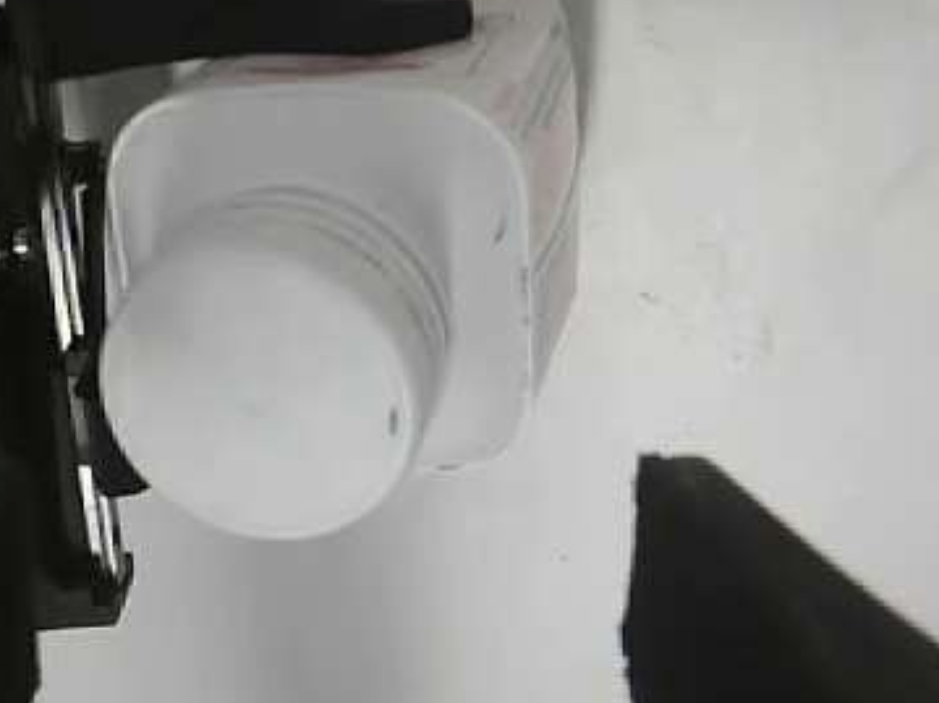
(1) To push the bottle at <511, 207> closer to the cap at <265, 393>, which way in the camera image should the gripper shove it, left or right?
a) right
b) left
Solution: b)
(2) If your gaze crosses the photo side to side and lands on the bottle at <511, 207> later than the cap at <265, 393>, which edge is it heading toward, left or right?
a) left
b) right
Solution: b)
